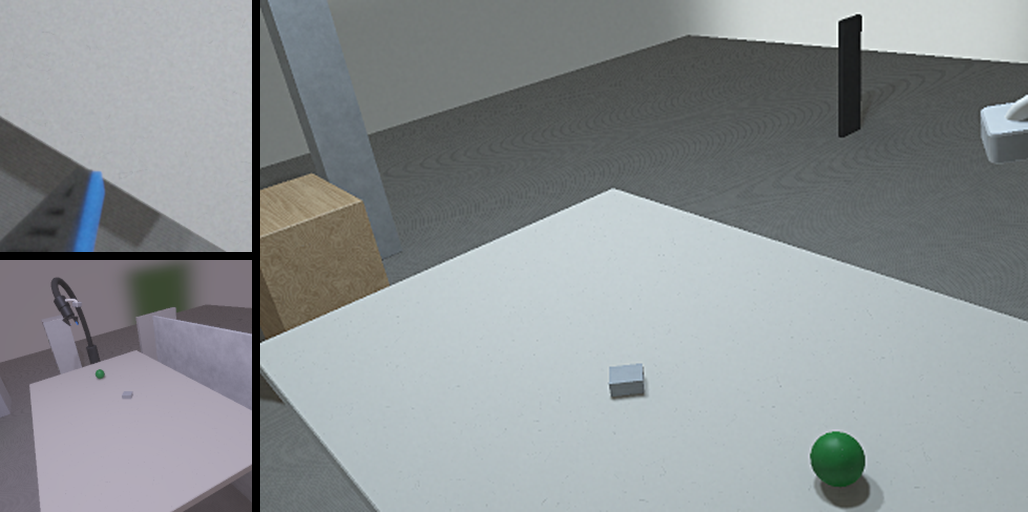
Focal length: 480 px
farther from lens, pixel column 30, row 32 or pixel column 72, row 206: pixel column 30, row 32
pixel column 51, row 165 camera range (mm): 1226
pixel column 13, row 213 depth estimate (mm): 1252
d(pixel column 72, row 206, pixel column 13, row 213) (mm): 1205
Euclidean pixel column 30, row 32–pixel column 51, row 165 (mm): 859
